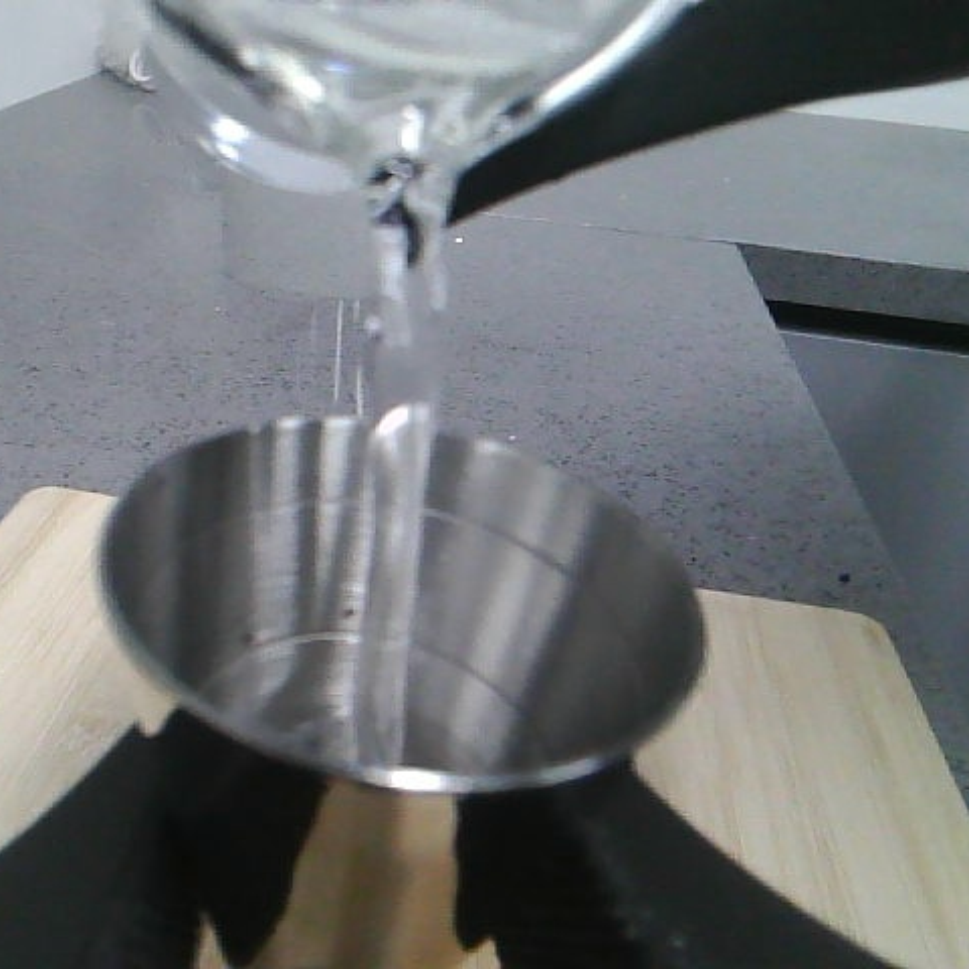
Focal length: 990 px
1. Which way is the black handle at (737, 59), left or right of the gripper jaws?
right
